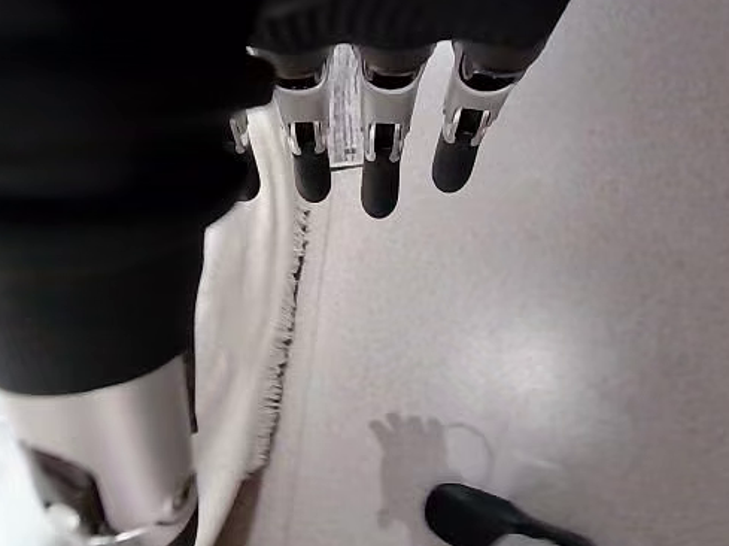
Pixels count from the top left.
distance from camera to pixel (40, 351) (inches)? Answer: 2.7 in or so.
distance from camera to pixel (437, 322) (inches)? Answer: 25.8 in or so.
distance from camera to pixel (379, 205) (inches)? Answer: 7.5 in or so.
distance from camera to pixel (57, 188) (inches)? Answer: 2.0 in or so.
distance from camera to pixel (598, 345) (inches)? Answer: 24.2 in or so.
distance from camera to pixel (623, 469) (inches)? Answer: 22.3 in or so.
